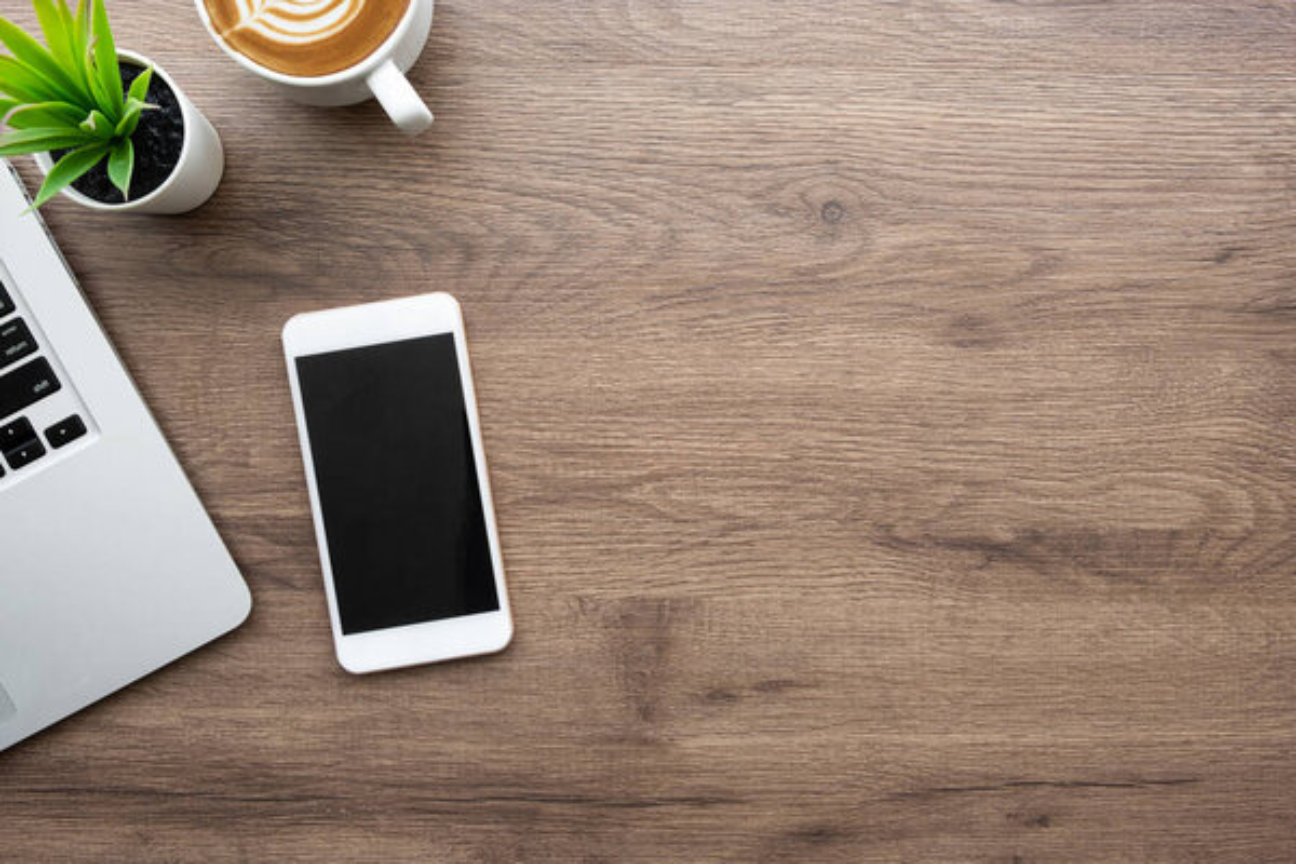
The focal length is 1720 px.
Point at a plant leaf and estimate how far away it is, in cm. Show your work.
Location: (70, 171)
Opposite edges: (31, 208), (106, 145)
Apparent span = sqrt((106 - 31)^2 + (208 - 145)^2) = 98 px
Real span: about 3.3 cm
Distance from the camera = focal length * real span / apparent span = 1720 * 3.3 / 98 = 57.9 cm
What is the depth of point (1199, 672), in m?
0.650
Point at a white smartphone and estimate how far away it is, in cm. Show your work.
Location: (396, 480)
Opposite edges: (366, 307), (430, 662)
Apparent span = sqrt((430 - 366)^2 + (662 - 307)^2) = 361 px
Real span: about 13.5 cm
Distance from the camera = focal length * real span / apparent span = 1720 * 13.5 / 361 = 64.3 cm
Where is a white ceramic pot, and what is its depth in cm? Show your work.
Location: (184, 171)
Opposite edges: (117, 212), (210, 124)
Apparent span = sqrt((210 - 117)^2 + (212 - 124)^2) = 128 px
Real span: about 4.6 cm
Distance from the camera = focal length * real span / apparent span = 1720 * 4.6 / 128 = 61.8 cm
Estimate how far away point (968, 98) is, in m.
0.639
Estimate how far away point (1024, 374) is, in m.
0.645
